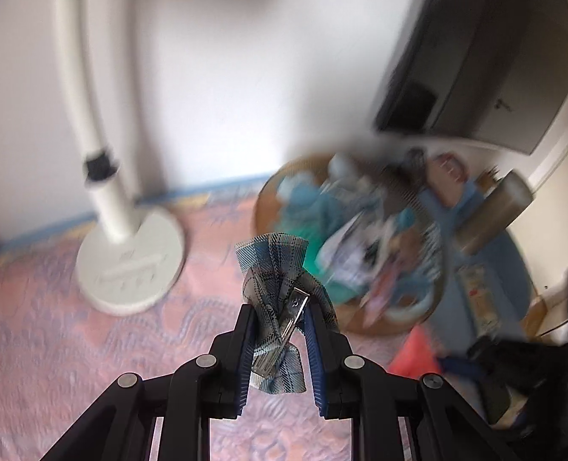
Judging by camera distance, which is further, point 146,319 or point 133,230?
point 133,230

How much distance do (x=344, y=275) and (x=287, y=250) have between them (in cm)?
16.2

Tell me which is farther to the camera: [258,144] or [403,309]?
[258,144]

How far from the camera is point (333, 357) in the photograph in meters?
0.077

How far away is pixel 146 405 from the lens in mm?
56

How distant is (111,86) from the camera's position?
21.7cm

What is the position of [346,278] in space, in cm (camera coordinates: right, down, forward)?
(6.5, 4.9, 26.2)

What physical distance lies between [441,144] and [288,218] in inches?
18.58

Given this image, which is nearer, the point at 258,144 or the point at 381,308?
the point at 381,308

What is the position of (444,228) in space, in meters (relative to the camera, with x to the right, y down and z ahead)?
(0.335, -0.009, 0.475)

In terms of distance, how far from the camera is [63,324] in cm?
22.3

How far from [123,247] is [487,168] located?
1205 mm

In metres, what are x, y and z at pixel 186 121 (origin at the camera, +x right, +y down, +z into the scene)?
(-0.127, -0.145, 0.308)

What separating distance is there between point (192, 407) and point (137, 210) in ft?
1.146

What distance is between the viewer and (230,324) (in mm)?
281

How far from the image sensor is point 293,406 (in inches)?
9.33

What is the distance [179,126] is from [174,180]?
9.7 centimetres

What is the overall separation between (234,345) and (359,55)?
0.396 meters

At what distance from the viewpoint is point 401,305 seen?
0.282m

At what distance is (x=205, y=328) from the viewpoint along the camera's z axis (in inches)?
10.70

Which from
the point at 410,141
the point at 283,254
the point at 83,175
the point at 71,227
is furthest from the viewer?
the point at 410,141

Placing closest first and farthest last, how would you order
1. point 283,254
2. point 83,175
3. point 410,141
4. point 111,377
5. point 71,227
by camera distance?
point 283,254, point 111,377, point 83,175, point 71,227, point 410,141

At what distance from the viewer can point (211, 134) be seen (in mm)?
340
